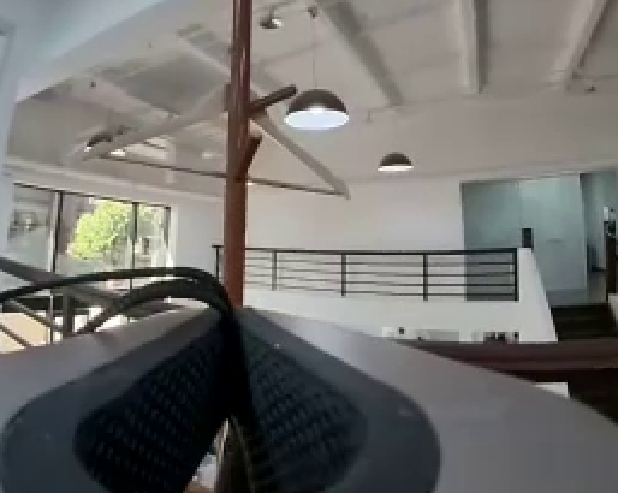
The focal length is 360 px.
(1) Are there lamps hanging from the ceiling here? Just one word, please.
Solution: Yes
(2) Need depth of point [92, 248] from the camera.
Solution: Depth: 589 centimeters.
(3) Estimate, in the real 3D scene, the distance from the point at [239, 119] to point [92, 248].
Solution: Best guess: 653 centimeters.
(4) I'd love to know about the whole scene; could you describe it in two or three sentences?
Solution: The view looks up into an airy, open room with white walls, exposed ceiling beams and dome-shaped hanging lamps. A reddish-brown post rises near the middle, with a dark metal railing behind it and windows showing greenery on the left. Two dark gripper fingers with textured pads and some black cables fill the foreground.
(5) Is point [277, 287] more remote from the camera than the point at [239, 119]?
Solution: Yes
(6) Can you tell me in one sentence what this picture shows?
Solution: It shows a bright, white-walled interior with a high beamed ceiling, seen past the dark textured gripper fingers in the foreground.
